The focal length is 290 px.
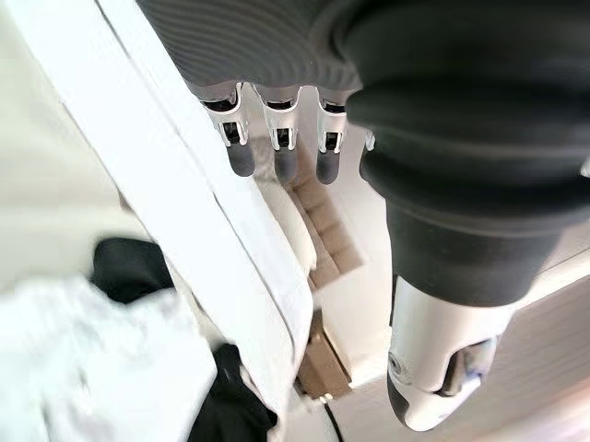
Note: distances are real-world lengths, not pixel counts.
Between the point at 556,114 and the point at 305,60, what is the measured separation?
0.159 feet

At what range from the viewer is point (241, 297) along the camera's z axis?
2.286ft

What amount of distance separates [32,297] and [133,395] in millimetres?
137

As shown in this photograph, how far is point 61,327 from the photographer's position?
0.960ft

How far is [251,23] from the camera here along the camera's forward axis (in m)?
0.06

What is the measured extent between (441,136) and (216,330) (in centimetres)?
54.4

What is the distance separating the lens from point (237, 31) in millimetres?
64

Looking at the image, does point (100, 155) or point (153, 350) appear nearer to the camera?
point (153, 350)

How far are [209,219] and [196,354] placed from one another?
0.45 meters

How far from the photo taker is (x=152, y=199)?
558 mm

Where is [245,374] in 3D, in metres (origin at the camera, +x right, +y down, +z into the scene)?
(-0.103, 0.257, 0.538)

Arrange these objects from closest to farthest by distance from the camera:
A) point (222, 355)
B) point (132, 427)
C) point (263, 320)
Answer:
point (132, 427) → point (222, 355) → point (263, 320)

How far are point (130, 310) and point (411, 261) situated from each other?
37.5cm

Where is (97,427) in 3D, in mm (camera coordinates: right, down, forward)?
(-175, 165, 248)

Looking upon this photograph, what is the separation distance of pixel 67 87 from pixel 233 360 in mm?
542

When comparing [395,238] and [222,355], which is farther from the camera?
[222,355]

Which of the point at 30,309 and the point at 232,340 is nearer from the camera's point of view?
the point at 30,309

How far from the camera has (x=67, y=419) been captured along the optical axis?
0.24 meters

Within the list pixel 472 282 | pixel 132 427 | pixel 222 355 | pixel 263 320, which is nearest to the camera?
pixel 472 282

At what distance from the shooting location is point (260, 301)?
802mm

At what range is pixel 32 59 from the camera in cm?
43.7

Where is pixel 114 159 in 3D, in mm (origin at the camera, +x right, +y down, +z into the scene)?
(-328, -136, 510)

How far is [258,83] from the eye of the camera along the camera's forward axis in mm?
82
